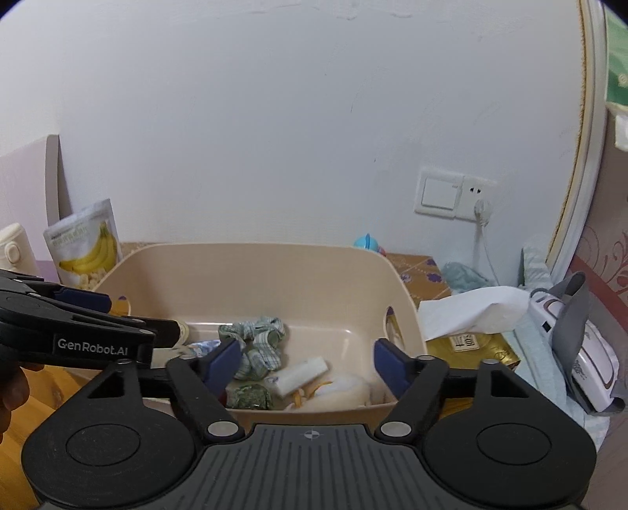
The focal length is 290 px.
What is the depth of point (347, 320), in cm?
36.0
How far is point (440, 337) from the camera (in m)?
0.265
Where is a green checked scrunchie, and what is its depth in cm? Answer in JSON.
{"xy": [255, 341], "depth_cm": 30.2}
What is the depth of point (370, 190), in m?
0.509
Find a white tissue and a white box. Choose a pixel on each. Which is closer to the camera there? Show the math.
White tissue: at (471, 310), depth ≈ 25.2 cm
White box: at (300, 375), depth ≈ 29.1 cm
Depths: 25.2 < 29.1
Answer: white tissue
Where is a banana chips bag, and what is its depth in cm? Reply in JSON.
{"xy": [86, 245], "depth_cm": 34.9}
